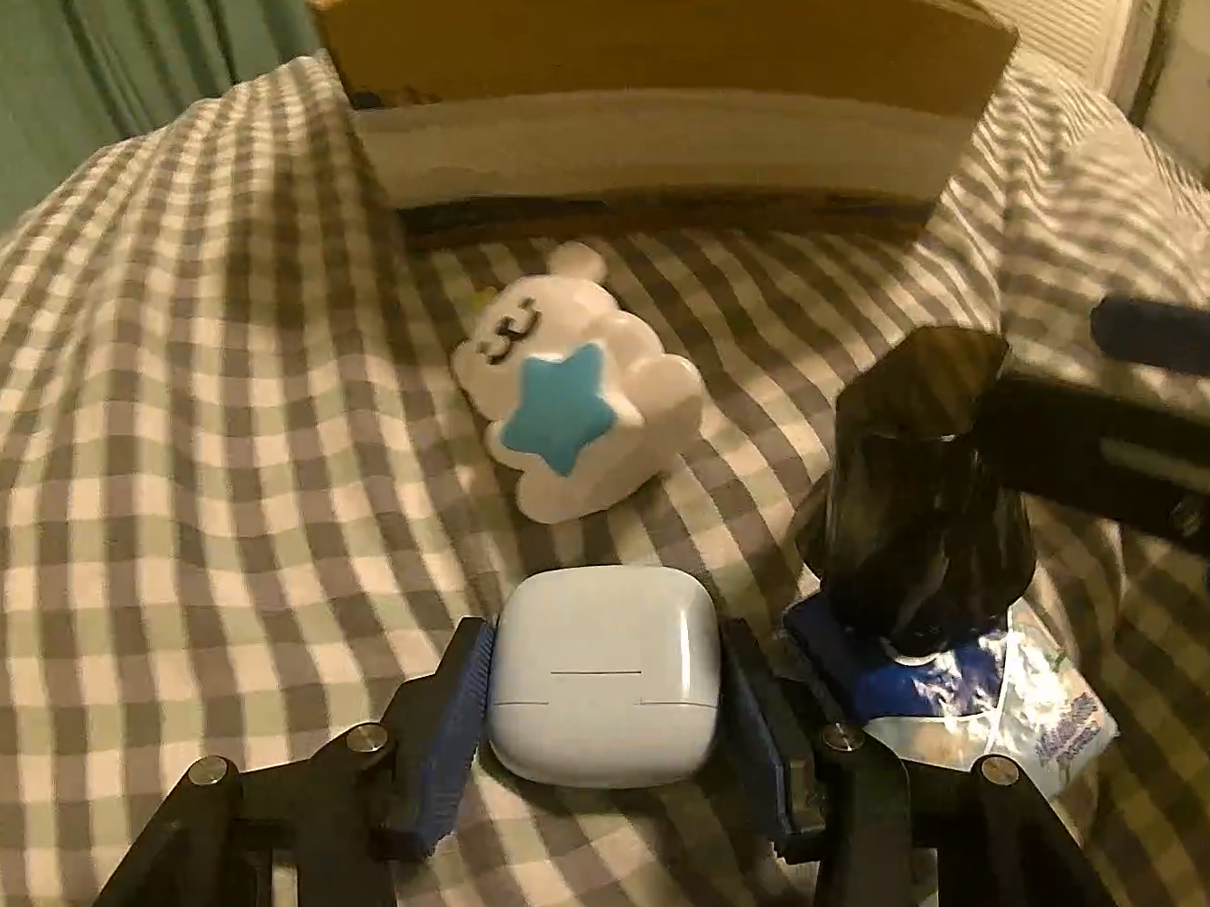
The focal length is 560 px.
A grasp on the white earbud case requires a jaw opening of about 4.0 cm.
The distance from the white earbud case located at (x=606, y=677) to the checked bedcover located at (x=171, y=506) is 10.0 cm.
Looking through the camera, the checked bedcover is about 9.6 cm away.
